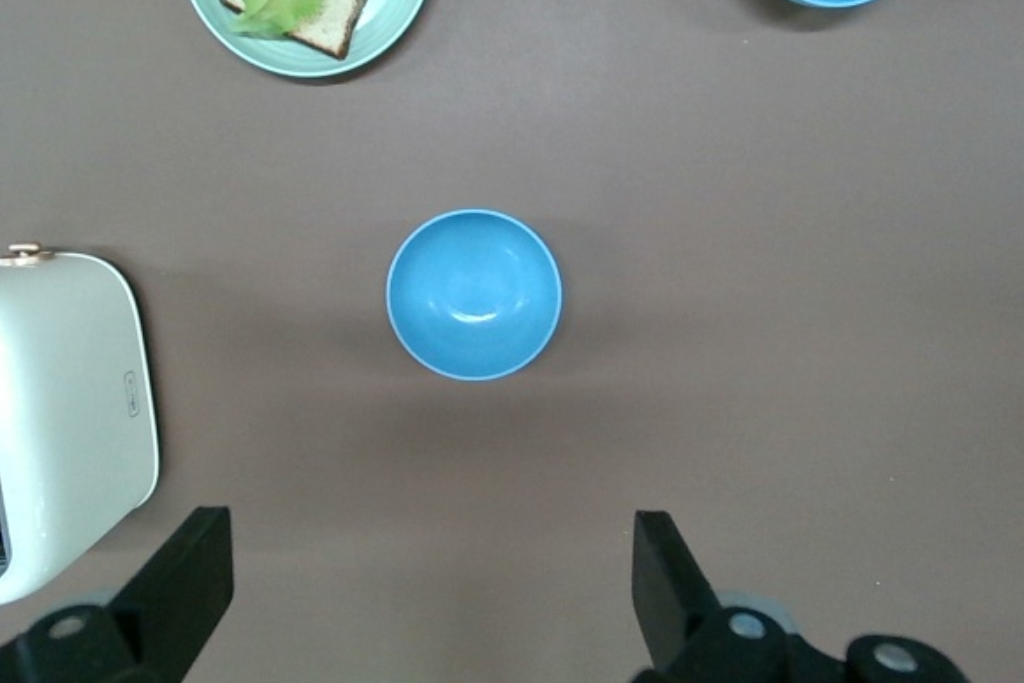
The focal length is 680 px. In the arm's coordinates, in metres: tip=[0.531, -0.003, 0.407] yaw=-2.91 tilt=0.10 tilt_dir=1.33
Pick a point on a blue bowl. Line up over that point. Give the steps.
Blue bowl: at (475, 291)
Going straight down, the gripper lands at: (487, 259)
Gap right in the picture ≈ -0.010 m
Gap up in the picture ≈ -0.026 m
Picture right, in the arm's axes = (cos(yaw), sin(yaw)) = (cos(-2.91), sin(-2.91)) = (-0.973, -0.230)
Picture up, in the arm's axes = (-sin(yaw), cos(yaw)) = (0.230, -0.973)
Move = gap right × picture right + gap up × picture up = -0.010 × (-0.973, -0.230) + (-0.026) × (0.230, -0.973) = (0.004, 0.028) m
Target = tip + move = (0.531, -0.003) + (0.004, 0.028) = (0.535, 0.025) m
Distance to move = √(0.004² + 0.028²) = 0.028 m
Lined up to begin with (within 0.02 m)? 0.028 ≥ 0.02, so no
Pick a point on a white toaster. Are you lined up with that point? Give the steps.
White toaster: at (29, 370)
Going straight down, the gripper lands at: (487, 259)
Gap right in the picture ≈ -0.293 m
Gap up in the picture ≈ -0.047 m
Picture right, in the arm's axes = (cos(yaw), sin(yaw)) = (cos(-2.91), sin(-2.91)) = (-0.973, -0.230)
Picture up, in the arm's axes = (-sin(yaw), cos(yaw)) = (0.230, -0.973)
Move = gap right × picture right + gap up × picture up = -0.293 × (-0.973, -0.230) + (-0.047) × (0.230, -0.973) = (0.274, 0.113) m
Target = tip + move = (0.531, -0.003) + (0.274, 0.113) = (0.805, 0.110) m
Distance to move = √(0.274² + 0.113²) = 0.296 m
Lined up (within 0.02 m)? 0.296 ≥ 0.02, so no
